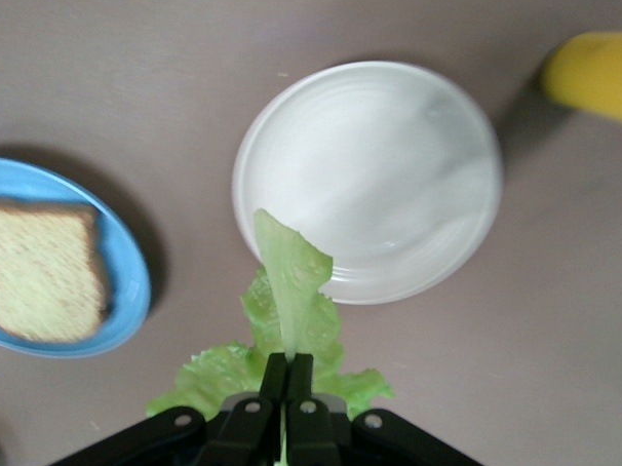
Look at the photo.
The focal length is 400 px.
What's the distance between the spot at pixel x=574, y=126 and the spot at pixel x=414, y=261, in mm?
about 165 mm
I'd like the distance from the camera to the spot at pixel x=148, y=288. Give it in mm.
about 361 mm
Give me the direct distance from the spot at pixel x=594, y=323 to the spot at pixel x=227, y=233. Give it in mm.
about 391 mm
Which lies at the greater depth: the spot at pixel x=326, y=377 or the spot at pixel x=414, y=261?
the spot at pixel x=414, y=261
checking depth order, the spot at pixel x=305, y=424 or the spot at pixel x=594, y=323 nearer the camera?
the spot at pixel x=305, y=424
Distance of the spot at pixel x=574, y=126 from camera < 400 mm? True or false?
true
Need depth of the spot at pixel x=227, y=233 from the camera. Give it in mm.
about 356 mm
